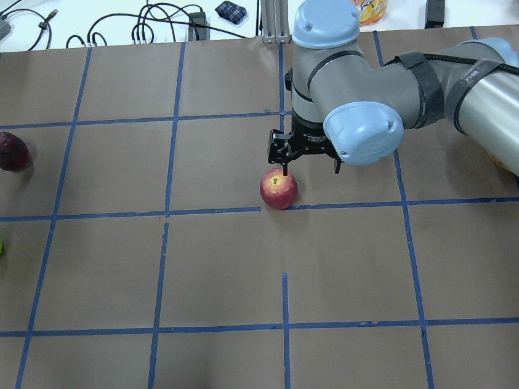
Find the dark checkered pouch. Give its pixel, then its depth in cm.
(234, 13), 121.0 cm
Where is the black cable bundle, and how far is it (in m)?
(196, 20), 1.186 m
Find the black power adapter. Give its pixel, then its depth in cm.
(435, 4), 117.5 cm
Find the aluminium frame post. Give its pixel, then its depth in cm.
(274, 7), 97.6 cm
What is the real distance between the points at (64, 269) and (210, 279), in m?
0.30
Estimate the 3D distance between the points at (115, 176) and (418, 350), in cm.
70.8
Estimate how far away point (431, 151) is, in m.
0.92
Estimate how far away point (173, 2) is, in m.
1.27
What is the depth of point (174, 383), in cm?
75.5
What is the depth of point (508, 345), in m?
0.75
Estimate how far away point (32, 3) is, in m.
1.30
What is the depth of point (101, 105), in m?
1.03
